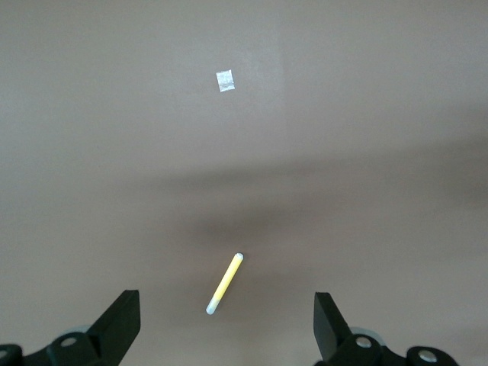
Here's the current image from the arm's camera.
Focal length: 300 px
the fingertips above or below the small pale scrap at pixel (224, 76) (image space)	below
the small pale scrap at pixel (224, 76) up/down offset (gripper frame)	8.2 inches up
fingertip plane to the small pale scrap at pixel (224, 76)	12.5 inches
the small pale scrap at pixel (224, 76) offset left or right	1.0 inches to the left
